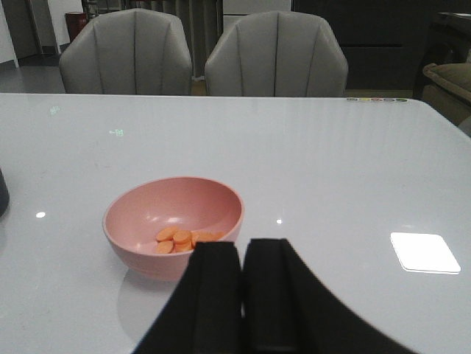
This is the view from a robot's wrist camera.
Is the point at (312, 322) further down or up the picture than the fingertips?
down
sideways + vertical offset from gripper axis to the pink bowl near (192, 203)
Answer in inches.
left 2.1, down 4.5
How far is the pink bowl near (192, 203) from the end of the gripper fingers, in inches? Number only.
12.2
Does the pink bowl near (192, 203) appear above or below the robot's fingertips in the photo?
above
